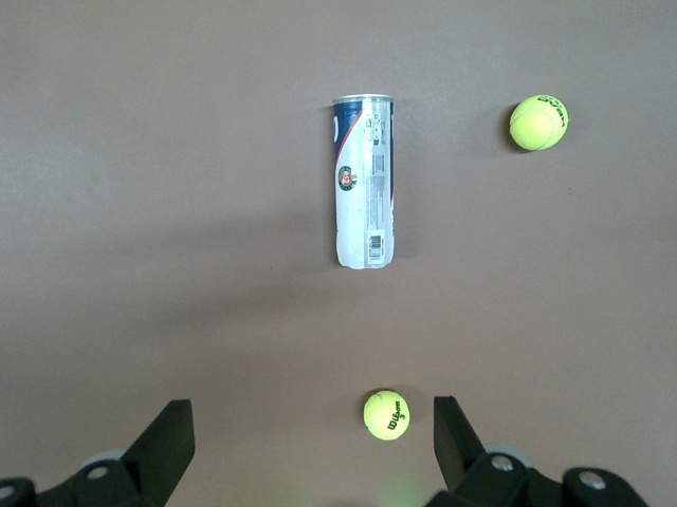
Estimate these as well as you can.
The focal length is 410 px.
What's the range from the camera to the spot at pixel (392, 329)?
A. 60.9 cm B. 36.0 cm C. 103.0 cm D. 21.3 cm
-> A
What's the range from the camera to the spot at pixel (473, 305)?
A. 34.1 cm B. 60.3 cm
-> B
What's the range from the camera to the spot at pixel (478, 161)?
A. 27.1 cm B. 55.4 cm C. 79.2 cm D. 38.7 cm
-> B
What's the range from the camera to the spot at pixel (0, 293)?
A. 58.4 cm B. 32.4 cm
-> A
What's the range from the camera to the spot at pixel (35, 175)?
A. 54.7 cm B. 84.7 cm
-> A
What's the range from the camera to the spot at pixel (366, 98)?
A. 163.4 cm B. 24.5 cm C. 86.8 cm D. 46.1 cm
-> D
